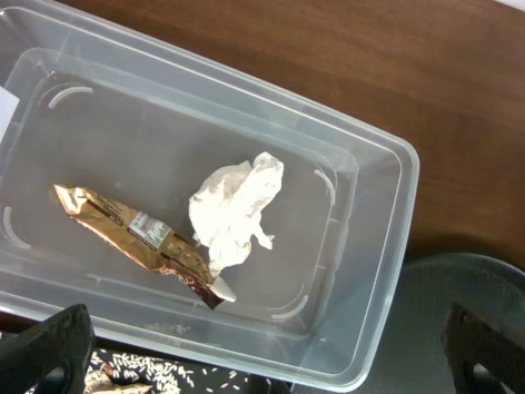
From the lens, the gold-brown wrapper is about 29.6 cm away.
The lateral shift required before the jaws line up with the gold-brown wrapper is 11.1 cm left.
